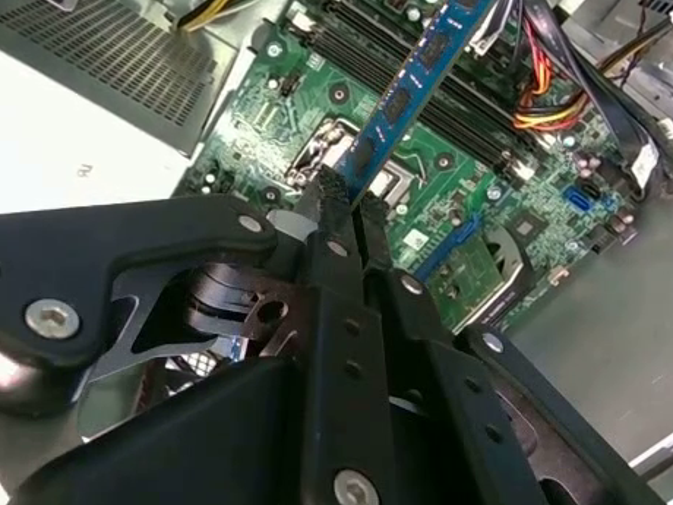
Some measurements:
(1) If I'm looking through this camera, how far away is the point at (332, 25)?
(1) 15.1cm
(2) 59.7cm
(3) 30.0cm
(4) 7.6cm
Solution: 3
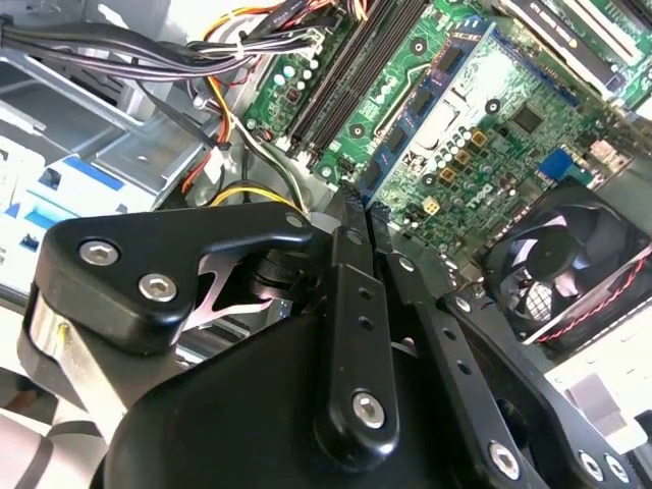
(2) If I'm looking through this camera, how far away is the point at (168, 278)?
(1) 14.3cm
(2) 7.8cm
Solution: 2
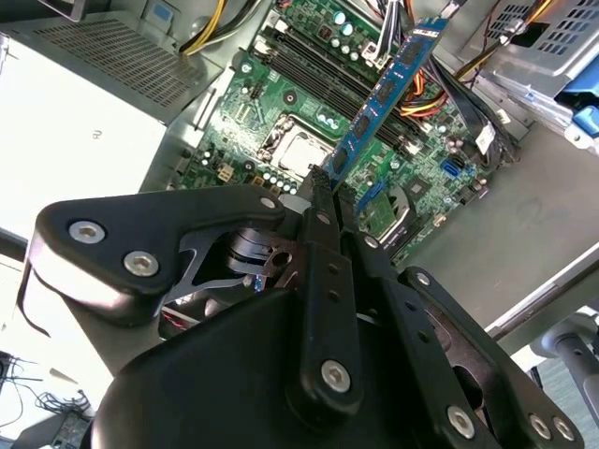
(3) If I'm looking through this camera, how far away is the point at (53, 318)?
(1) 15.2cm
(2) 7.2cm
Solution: 2
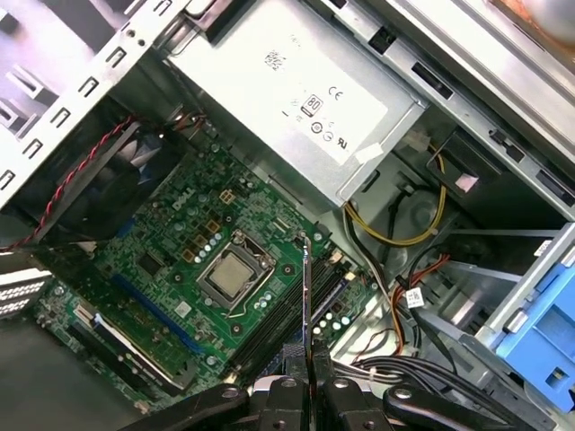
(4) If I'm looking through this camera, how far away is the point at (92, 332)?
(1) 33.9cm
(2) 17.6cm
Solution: 1
